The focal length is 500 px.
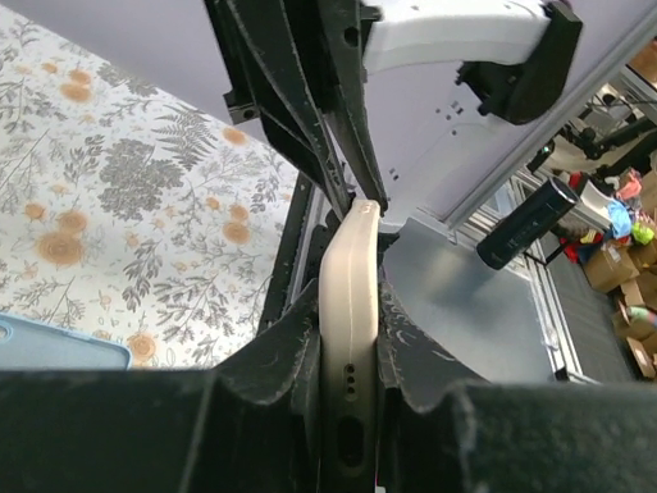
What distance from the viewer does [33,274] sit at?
518mm

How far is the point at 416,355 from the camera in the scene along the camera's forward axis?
0.088 meters

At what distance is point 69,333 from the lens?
49.0 cm

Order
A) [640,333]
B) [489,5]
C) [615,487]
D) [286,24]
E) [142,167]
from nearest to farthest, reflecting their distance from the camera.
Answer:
[615,487] < [286,24] < [489,5] < [142,167] < [640,333]

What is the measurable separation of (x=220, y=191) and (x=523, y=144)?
538 millimetres

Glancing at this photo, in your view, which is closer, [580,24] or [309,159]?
[309,159]

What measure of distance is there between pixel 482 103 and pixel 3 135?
0.555 m

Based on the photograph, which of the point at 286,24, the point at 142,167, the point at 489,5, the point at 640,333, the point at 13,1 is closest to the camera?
the point at 286,24

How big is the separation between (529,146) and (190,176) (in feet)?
1.913

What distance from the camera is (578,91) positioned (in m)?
0.789

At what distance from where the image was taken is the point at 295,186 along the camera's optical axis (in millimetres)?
835

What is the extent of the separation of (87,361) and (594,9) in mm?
814

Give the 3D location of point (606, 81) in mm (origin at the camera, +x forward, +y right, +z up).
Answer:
(765, 446, 265)

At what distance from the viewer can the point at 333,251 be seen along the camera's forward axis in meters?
0.111

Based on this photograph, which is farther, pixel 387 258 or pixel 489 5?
pixel 387 258

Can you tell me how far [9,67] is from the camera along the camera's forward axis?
2.235 ft

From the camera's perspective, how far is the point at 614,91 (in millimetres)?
995

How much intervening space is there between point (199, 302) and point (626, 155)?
4.313 feet

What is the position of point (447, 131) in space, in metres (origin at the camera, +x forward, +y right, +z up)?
(0.520, 0.127, 0.123)

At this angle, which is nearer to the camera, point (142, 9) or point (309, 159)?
point (309, 159)

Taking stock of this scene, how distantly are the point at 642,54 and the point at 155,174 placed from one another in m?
0.928

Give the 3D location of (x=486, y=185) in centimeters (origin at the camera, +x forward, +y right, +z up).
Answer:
(93.7, 30.2, 11.8)

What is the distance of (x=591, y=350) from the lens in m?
2.612
